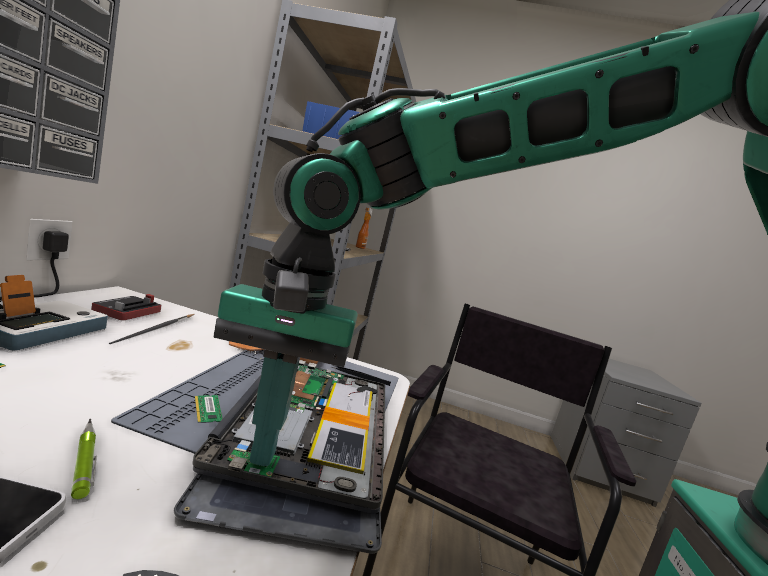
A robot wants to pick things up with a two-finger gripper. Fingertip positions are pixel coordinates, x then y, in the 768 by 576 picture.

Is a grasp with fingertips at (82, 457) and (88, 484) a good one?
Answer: No

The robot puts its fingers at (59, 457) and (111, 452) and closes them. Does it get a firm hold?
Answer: Yes

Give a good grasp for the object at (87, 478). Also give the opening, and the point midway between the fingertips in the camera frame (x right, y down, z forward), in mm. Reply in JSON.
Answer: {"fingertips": [[62, 460], [107, 454]], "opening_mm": 36, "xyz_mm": [-302, 171, 382]}

